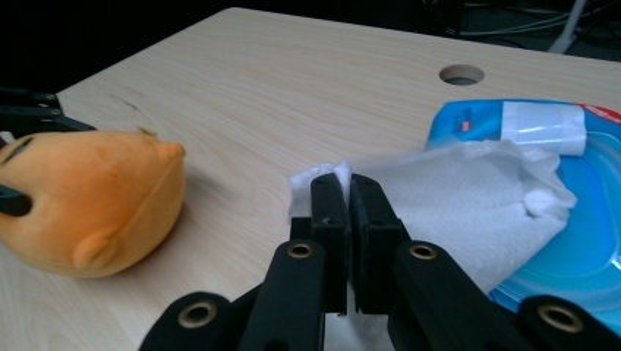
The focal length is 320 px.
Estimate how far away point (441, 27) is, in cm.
174.5
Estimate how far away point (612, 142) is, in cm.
16.6
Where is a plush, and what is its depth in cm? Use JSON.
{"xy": [100, 179], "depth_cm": 20.9}
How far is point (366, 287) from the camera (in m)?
0.076
